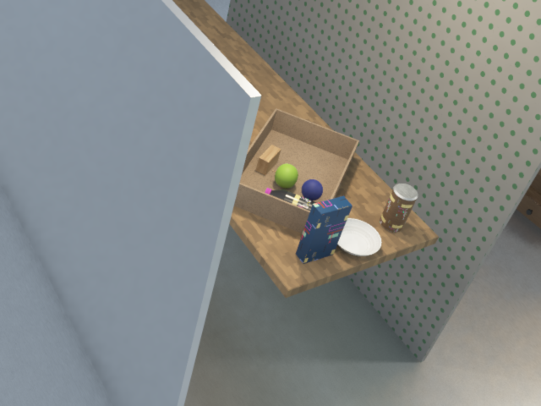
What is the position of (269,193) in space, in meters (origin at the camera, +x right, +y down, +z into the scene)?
(-0.003, -0.025, 1.829)

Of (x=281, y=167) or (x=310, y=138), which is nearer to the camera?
(x=281, y=167)

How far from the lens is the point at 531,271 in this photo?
3.04 metres

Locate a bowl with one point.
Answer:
(359, 238)

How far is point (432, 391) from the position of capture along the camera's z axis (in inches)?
96.40

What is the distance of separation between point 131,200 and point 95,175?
8.65 inches

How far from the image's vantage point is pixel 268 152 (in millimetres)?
1940

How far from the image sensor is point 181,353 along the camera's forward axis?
5.282 feet

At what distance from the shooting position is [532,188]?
3305 mm

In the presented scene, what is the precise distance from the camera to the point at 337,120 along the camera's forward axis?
2.61 meters

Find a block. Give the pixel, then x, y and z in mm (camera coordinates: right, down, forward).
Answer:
(268, 160), at (-6, -115, 1915)

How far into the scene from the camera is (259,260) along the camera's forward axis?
1.73m

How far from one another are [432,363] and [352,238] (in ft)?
3.07

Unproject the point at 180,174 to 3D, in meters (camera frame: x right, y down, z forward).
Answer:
(-0.178, -0.056, 1.405)

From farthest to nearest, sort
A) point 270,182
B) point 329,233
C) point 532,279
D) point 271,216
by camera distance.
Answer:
point 532,279, point 270,182, point 271,216, point 329,233

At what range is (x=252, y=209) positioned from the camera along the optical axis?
5.946ft

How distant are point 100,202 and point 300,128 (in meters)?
0.62

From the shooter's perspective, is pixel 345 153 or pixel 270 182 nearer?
pixel 270 182

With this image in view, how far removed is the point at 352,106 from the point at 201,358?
1.01m
